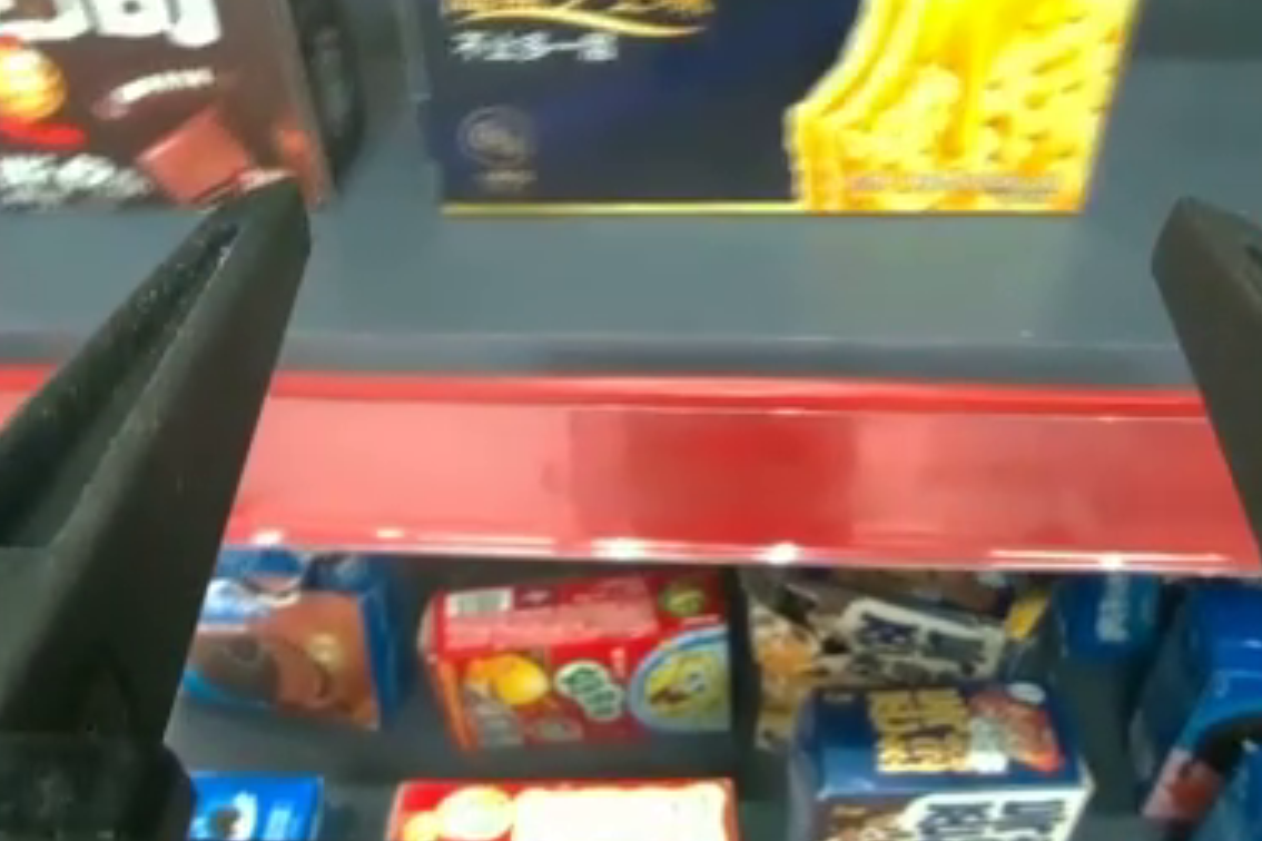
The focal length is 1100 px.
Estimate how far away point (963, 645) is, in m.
0.49
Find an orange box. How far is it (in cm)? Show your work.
Position in the image: (572, 662)
Edge pixels: (432, 676), (727, 647)
Apparent size = √((727 − 432)² + (676 − 647)²) = 296 px
Real size ≈ 15.3 cm
Distance from the camera = focal length × real size ÷ apparent size = 1100 × 15.3 ÷ 296 = 56.9 cm
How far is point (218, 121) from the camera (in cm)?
26.9
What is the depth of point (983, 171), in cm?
26.4
